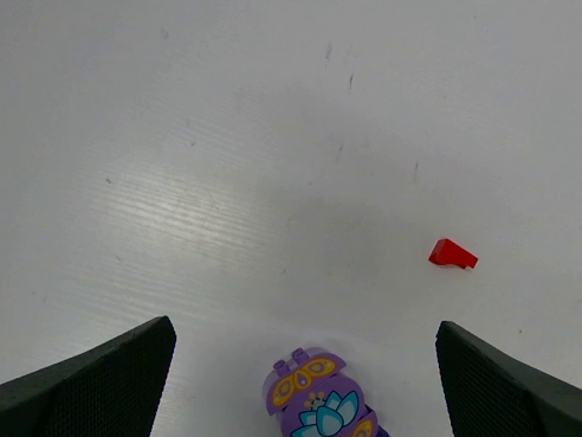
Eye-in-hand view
**The small red lego located at [447, 254] stays put; if you carried the purple lego located at [335, 434] there, would you move it right or left across the image?**
right

**Would the gripper's fingertips be short of the purple lego located at [335, 434] after a 2 centimeters push forward? (Y/N)**
Y

**Does a forward translation of 34 centimeters carry the gripper's fingertips past the point level with the small red lego located at [447, 254]? (Y/N)**
Y

